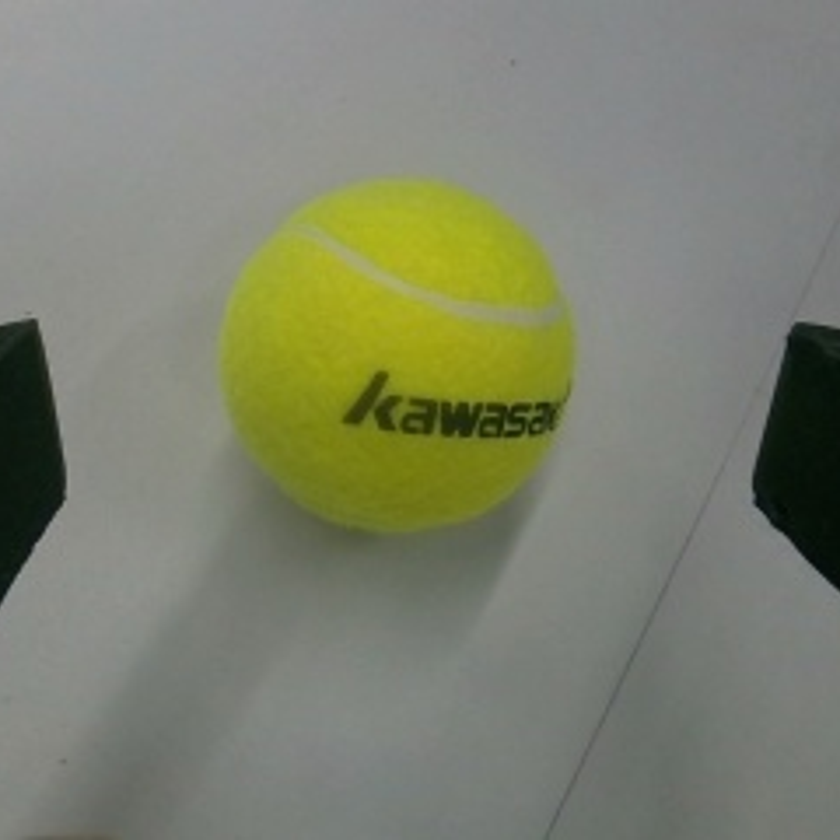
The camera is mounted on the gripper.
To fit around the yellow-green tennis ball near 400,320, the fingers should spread 6.0 cm.
